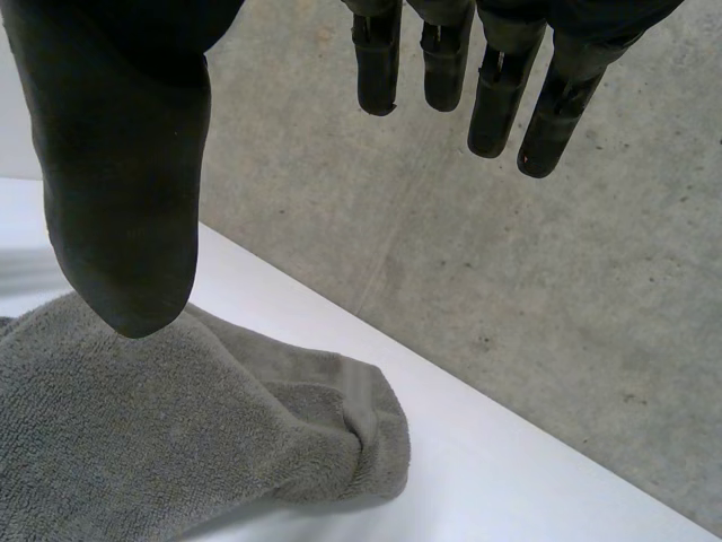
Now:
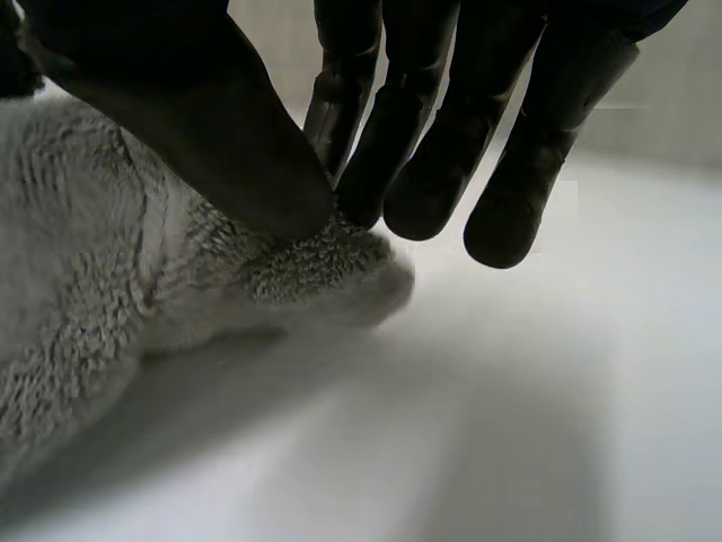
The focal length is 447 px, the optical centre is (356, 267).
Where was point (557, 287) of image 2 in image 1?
[378, 523]
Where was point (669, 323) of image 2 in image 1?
out of view
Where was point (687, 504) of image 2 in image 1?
out of view
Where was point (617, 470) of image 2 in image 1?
out of view
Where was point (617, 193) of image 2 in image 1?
[453, 425]
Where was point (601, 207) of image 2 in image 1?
[436, 439]
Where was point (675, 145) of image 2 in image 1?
[505, 389]
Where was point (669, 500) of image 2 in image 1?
out of view
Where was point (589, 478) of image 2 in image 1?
out of view
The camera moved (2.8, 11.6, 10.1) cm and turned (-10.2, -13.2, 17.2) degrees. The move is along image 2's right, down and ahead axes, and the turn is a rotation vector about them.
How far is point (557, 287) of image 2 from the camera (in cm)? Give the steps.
Same point in image 1: (378, 523)
Lens distortion: small
Corrected for the turn = (378, 523) rotated by (10.2, 13.2, -17.2) degrees = (540, 406)
Shift in y = 406 - 287 = 119 px
Pixels from centre = 406 - 267 = 139 px
Depth = (focal length * move down - pixels from centre * move ahead) / shift = (447 * 11.6 - 139 * 10.1) / 119 = (5185.2 - 1403.9) / 119 = 3781.3 / 119 = 31.8 cm
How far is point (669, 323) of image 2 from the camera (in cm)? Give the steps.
Same point in image 1: out of view, so can't triangulate
Depth: about 28.2 cm
